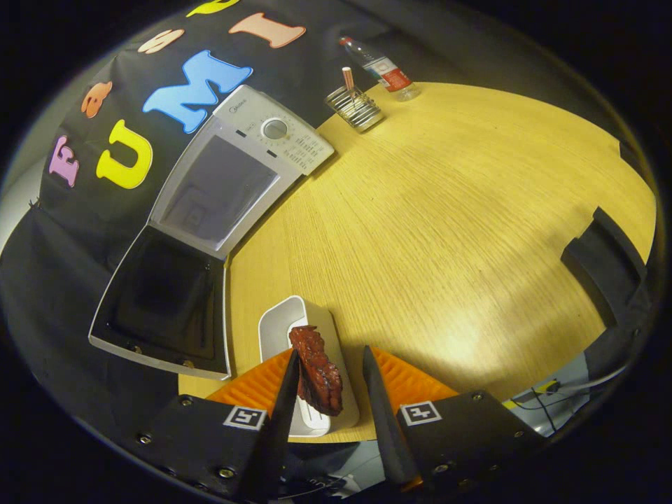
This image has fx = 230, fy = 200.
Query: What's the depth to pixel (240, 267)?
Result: 470 mm
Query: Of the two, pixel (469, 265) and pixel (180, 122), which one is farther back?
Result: pixel (180, 122)
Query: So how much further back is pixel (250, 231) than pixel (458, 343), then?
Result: 382 mm
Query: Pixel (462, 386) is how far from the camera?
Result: 116 mm
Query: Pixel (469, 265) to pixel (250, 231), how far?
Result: 477 mm
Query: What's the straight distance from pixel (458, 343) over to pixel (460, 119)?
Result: 304 mm
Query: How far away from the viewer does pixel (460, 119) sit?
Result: 224 mm
